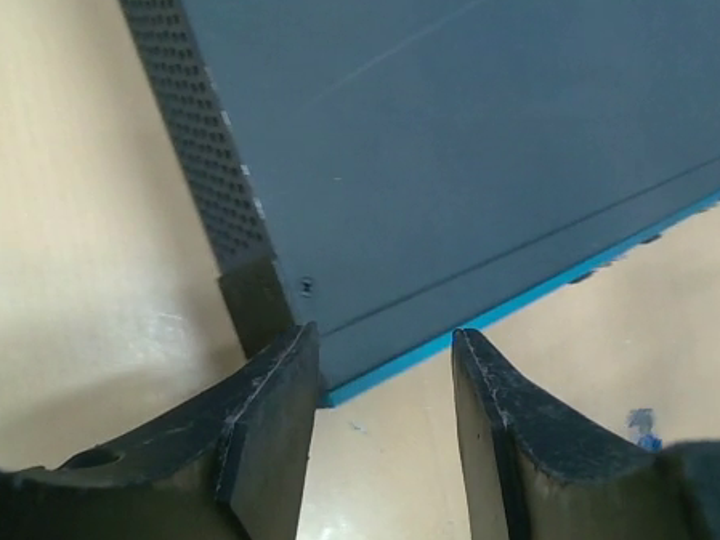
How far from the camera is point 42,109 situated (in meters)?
0.189

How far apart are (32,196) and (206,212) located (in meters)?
0.047

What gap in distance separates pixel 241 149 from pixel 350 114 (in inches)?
1.57

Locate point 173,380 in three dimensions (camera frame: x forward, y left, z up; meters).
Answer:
(0.195, 0.056, -0.034)

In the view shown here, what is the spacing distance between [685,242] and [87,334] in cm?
32.8

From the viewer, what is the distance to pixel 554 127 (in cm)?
24.9

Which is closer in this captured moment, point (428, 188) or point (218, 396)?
point (218, 396)

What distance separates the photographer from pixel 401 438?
0.769 ft

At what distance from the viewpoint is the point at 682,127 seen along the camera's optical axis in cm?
30.4

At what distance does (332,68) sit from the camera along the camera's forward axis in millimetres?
195

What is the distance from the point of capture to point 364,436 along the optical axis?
0.743 feet

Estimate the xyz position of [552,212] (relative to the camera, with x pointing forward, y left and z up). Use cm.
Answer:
(24.0, -7.5, 2.3)

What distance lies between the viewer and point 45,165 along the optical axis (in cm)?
18.7

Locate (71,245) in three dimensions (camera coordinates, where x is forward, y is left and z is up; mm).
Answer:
(187, 83, 7)

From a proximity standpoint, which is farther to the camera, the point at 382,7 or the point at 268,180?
the point at 382,7

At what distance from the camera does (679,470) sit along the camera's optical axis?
0.109 feet

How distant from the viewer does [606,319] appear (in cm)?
31.1

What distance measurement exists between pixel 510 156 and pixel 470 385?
14.3 cm

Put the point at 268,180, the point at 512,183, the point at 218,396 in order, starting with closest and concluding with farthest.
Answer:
the point at 218,396 → the point at 268,180 → the point at 512,183

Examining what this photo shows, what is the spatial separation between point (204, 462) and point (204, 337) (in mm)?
132

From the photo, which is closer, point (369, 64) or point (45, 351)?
point (45, 351)

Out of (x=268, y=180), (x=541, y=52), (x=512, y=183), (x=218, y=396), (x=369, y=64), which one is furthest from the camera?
(x=541, y=52)

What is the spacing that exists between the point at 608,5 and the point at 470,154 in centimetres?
13.2
